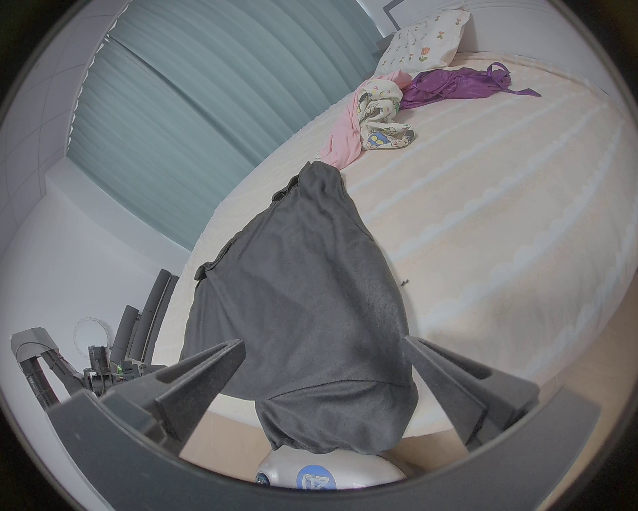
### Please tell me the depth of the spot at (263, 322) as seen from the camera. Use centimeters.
23.6

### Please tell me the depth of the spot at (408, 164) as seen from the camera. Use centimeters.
23.0

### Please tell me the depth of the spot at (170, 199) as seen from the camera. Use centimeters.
162.1

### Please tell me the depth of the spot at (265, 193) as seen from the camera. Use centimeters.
60.2

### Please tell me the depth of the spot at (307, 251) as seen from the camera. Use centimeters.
25.8

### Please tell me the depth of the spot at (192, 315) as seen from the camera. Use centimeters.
44.0

